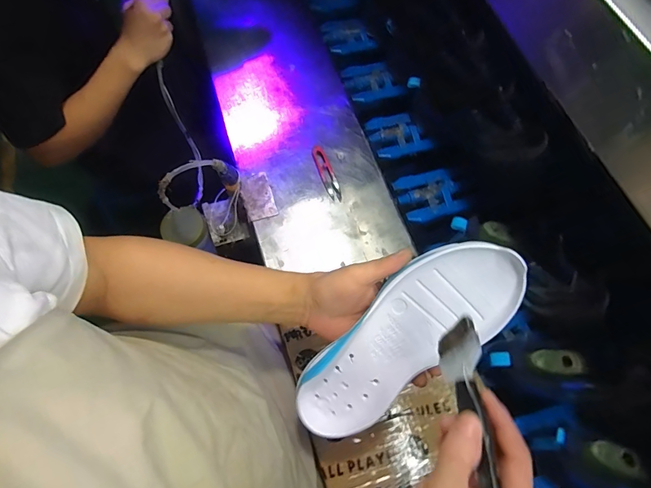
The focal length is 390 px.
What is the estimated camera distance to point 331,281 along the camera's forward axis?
0.392 meters

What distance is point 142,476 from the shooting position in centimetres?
21.6

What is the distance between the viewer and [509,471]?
0.876ft

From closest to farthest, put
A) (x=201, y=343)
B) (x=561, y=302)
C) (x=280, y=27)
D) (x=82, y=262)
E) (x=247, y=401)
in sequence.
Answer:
1. (x=82, y=262)
2. (x=247, y=401)
3. (x=201, y=343)
4. (x=561, y=302)
5. (x=280, y=27)

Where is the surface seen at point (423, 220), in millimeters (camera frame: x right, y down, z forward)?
(170, -41, 680)

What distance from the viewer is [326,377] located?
1.342 ft

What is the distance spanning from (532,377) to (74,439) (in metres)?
0.510

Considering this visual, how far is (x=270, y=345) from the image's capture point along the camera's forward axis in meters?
0.585

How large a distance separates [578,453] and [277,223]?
48.8 cm

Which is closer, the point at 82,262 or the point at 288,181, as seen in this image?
the point at 82,262

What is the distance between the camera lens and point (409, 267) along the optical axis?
1.242 feet

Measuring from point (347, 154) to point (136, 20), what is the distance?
1.245ft

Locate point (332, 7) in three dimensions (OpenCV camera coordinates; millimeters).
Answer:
(14, -529, 862)

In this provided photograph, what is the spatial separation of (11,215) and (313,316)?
0.278 m

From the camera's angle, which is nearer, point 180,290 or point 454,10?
point 180,290

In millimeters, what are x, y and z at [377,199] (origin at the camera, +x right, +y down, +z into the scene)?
(86, -74, 642)

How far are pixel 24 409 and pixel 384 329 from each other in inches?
11.79

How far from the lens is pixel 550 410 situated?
1.832 feet

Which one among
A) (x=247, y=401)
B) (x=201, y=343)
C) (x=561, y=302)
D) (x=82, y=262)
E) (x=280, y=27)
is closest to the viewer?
(x=82, y=262)

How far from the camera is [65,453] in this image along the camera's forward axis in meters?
0.184

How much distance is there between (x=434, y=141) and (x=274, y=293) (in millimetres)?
497

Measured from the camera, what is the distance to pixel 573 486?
503 millimetres

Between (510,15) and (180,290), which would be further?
(510,15)
